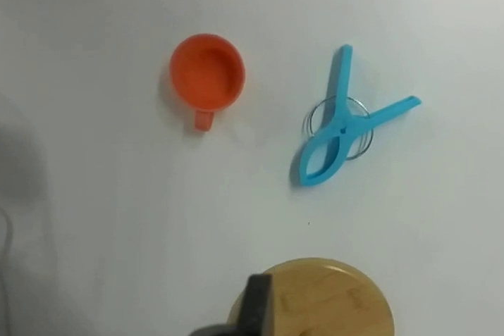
> To move the blue peg near (354, 123) onto the spot where the red-orange cup near (207, 72) is, which way and how far in camera left/right, up/down and forward/back? Roughly is fine.
12 centimetres to the left, 4 centimetres up, 2 centimetres back.
> Is the 2.6 centimetres finger gap too small to fit the red-orange cup? True or false?
True.
